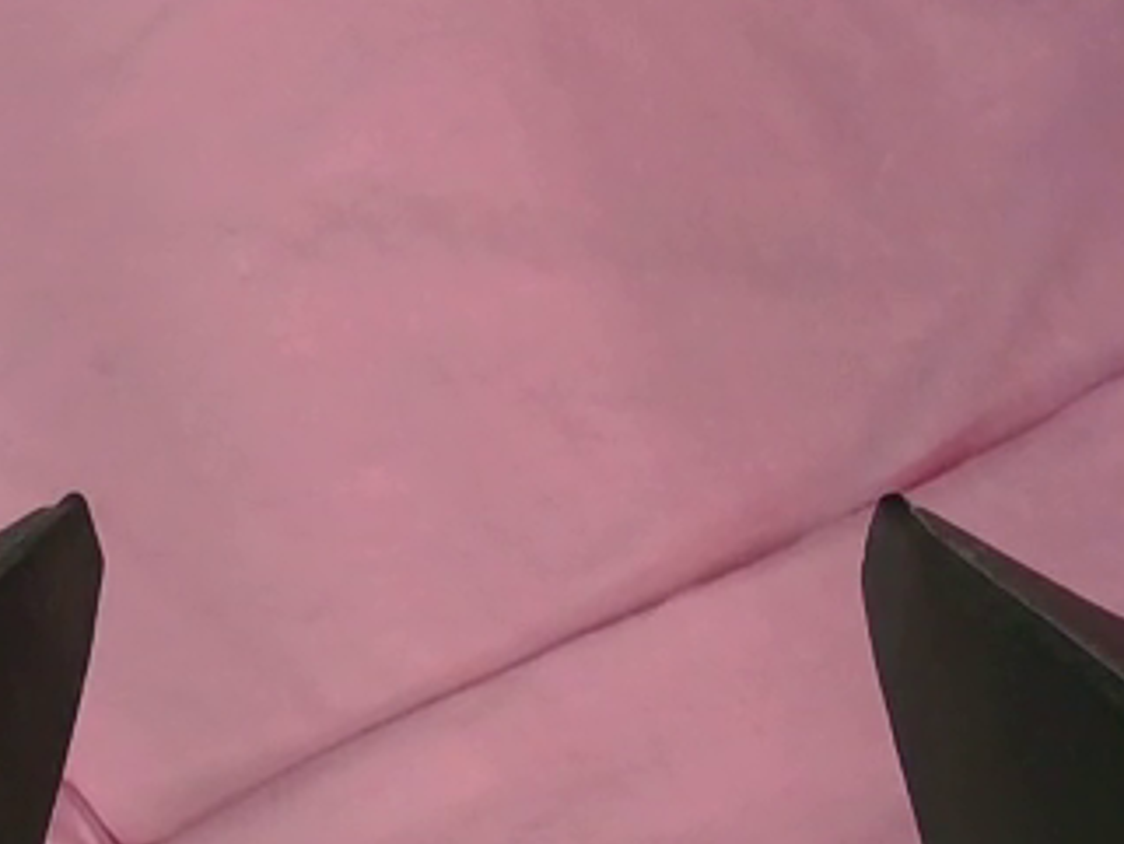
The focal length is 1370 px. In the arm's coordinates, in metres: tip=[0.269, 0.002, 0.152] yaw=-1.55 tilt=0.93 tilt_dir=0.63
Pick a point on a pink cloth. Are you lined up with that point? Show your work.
Pink cloth: at (723, 29)
Spot straight below the gripper: (935, 370)
Error right in the picture ≈ -0.045 m
Error up in the picture ≈ 0.066 m
Picture right, in the arm's axes = (cos(yaw), sin(yaw)) = (cos(-1.55), sin(-1.55)) = (0.021, -1.000)
Picture up, in the arm's axes = (-sin(yaw), cos(yaw)) = (1.000, 0.021)
Move = error right * picture right + error up * picture up = -0.045 * (0.021, -1.000) + 0.066 * (1.000, 0.021) = (0.065, 0.046) m
Target = tip + move = (0.269, 0.002) + (0.065, 0.046) = (0.334, 0.048) m
Length of the move = sqrt(0.065^2 + 0.046^2) = 0.080 m
Lined up (within 0.02 m)? 0.080 >= 0.02, so no
